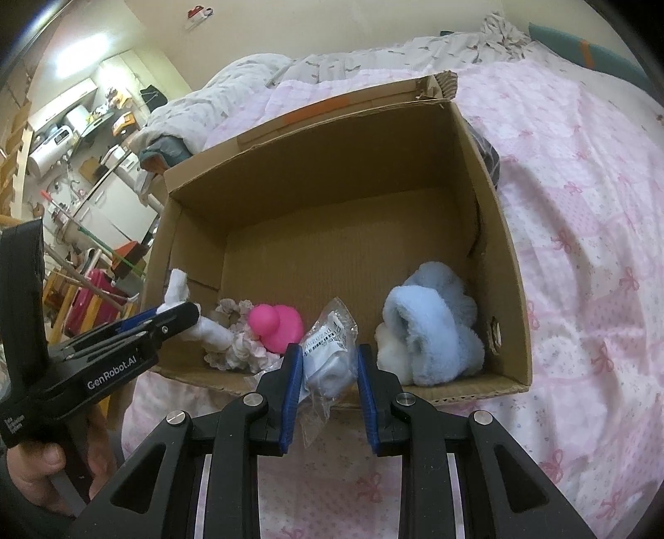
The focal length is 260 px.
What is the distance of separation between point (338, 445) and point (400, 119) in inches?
9.64

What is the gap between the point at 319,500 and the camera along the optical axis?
0.145m

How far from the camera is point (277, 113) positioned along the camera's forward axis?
1.833 ft

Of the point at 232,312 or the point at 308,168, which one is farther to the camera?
the point at 232,312

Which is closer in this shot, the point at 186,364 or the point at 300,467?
the point at 300,467

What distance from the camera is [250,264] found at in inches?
11.22

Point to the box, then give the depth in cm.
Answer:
(494, 232), 11.5 cm

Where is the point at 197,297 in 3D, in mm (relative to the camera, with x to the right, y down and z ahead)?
(-149, 12, 260)

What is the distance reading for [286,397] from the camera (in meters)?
0.082

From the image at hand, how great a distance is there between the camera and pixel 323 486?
0.499 feet

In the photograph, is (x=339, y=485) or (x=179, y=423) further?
(x=339, y=485)

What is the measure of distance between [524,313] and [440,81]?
7.92 inches

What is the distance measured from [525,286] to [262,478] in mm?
282

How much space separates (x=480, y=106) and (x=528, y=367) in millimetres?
482

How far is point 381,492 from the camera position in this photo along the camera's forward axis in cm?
13.5

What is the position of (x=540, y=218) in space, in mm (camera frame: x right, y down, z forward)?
(217, -71, 189)

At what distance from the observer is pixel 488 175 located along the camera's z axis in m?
0.107

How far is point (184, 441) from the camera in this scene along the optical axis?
0.056m
